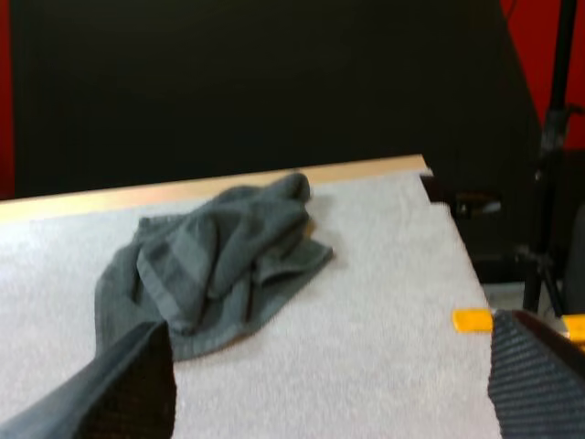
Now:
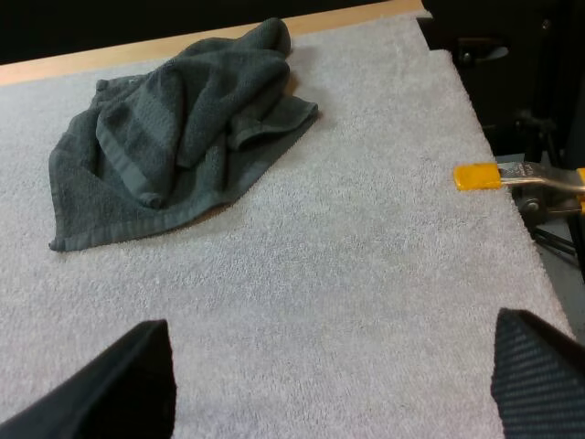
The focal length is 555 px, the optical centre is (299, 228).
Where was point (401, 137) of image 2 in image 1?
[405, 280]
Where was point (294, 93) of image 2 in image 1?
[312, 235]
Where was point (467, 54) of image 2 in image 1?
[464, 207]
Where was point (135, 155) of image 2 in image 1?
[171, 287]
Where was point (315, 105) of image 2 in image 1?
[330, 248]
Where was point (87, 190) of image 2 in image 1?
[126, 317]
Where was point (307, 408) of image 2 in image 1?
out of view
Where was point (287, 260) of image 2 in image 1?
[301, 389]
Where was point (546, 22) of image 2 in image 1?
[538, 173]
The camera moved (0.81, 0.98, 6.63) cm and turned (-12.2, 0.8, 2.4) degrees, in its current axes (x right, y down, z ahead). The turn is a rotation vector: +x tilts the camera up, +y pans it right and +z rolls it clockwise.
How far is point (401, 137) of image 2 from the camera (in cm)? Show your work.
Same point in image 1: (405, 280)
Lens distortion: small
Without the rotation = (405, 280) rotated by (12.2, -0.8, -2.4) degrees = (397, 157)
Parallax in y = 157 - 137 = 20 px
Pixels from centre = 157 - 228 = -71 px
Depth = (focal length * move down - pixels from centre * move ahead) / parallax = (555 * 0.98 - (-71) * 6.63) / 20 = (543.9 - (-470.73)) / 20 = 1014.63 / 20 = 50.7 cm
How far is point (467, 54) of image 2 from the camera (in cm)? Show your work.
Same point in image 1: (464, 207)
Lens distortion: small
Without the rotation = (464, 207) rotated by (12.2, -0.8, -2.4) degrees = (457, 79)
Parallax in y = 79 - 54 = 25 px
Pixels from centre = 79 - 228 = -149 px
Depth = (focal length * move down - pixels from centre * move ahead) / parallax = (555 * 0.98 - (-149) * 6.63) / 25 = (543.9 - (-987.87)) / 25 = 1531.77 / 25 = 61.3 cm
